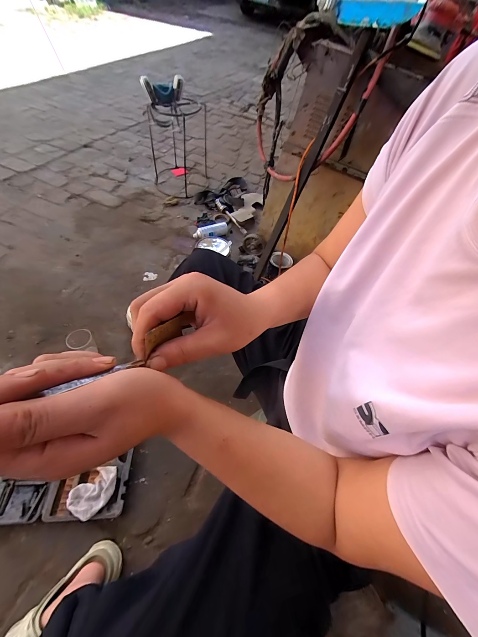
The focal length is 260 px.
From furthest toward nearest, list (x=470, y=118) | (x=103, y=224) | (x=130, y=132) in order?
(x=130, y=132)
(x=103, y=224)
(x=470, y=118)

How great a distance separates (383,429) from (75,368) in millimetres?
206

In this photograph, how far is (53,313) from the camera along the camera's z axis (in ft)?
3.39

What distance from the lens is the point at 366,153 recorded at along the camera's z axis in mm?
830

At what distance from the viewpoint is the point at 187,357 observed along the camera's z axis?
0.21 meters

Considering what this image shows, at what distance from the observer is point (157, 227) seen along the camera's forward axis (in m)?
1.38

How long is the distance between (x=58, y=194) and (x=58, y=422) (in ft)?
5.68

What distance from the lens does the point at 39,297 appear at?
1051 mm

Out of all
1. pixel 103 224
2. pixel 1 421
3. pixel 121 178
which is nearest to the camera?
pixel 1 421

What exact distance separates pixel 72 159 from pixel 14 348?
1362 millimetres

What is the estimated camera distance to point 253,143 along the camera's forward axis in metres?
2.15

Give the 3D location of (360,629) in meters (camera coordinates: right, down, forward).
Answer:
(0.226, 0.575, 0.501)

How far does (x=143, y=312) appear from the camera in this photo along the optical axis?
0.636 feet

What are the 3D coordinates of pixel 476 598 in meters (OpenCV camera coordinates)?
(0.119, 0.139, 0.135)

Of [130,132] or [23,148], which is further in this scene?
[130,132]

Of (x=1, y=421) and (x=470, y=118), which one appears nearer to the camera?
(x=1, y=421)

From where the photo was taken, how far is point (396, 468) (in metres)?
0.19

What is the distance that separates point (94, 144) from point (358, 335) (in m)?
2.24

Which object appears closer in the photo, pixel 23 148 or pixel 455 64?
pixel 455 64

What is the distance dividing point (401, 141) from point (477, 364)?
209 millimetres

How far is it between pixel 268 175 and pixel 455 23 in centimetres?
62.8

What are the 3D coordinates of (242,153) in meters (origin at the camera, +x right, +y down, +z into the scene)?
(0.028, -1.332, 2.001)

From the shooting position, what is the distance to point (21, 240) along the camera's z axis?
1.22 m
